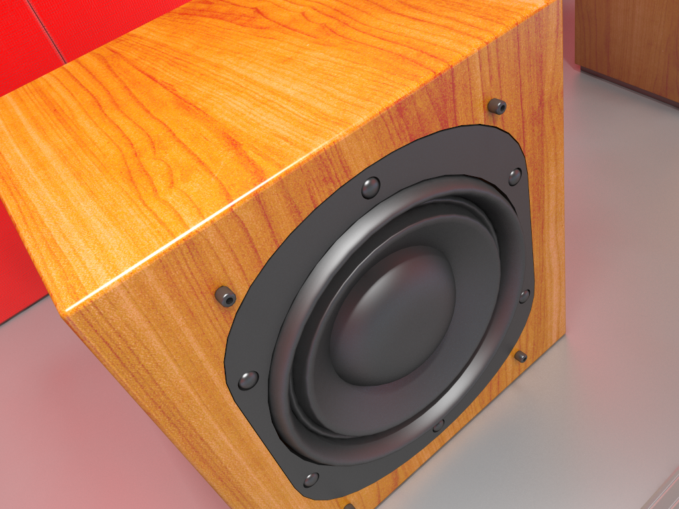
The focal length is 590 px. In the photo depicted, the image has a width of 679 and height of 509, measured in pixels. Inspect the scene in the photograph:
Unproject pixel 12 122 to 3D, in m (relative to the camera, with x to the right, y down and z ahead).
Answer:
(-0.26, -0.11, 0.47)

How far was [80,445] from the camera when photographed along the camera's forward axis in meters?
0.68

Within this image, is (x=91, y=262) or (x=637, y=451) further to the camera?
(x=637, y=451)

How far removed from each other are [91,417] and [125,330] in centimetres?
48

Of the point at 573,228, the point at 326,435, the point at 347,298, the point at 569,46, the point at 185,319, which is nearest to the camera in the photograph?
the point at 185,319

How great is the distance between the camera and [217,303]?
0.32 meters

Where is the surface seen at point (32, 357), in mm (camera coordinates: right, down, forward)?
(-425, 143, 816)

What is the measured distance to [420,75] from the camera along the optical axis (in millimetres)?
349

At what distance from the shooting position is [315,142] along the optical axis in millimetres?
325

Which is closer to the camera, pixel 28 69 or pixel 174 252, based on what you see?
pixel 174 252

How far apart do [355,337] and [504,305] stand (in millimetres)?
161

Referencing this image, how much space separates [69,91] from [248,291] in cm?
28

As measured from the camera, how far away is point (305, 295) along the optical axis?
358mm

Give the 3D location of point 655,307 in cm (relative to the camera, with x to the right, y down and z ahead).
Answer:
(33, 5, 61)

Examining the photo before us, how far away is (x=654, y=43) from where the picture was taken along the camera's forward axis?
0.81 m

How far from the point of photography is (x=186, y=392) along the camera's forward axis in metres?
0.34

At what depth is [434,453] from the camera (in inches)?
22.1

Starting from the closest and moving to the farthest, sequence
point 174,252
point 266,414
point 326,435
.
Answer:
point 174,252
point 266,414
point 326,435

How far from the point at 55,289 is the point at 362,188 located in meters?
0.18

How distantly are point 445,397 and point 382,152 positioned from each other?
10.4 inches

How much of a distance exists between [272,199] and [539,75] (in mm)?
216

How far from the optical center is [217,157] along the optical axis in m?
0.34

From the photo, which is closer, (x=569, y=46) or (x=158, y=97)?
(x=158, y=97)
